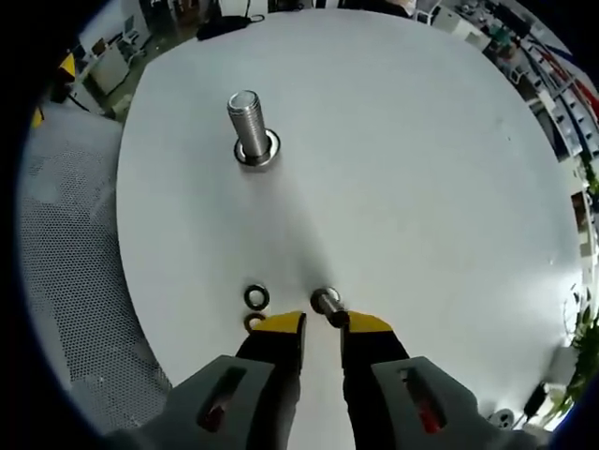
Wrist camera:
### Which is closer to the camera if you compare pixel 332,327 and pixel 232,131? Answer in a sentence.
The closer one is pixel 332,327.

### Which is closer to the camera if you compare pixel 352,100 and pixel 286,306? Answer in a sentence.
The closer one is pixel 286,306.

### Where along the depth axis is pixel 198,160, counting from the camera? Tell me briefly.
Around 15.6 cm.

### Could you estimate how far pixel 433,266 is from the camera? Tell me briefly.
About 15.2 cm from the camera.

### From this vantage point, how far off is pixel 198,163? Tell me briefly.
About 15.5 cm.

### distance from pixel 433,266 to pixel 198,160? Tell me briefly.
23.5 cm

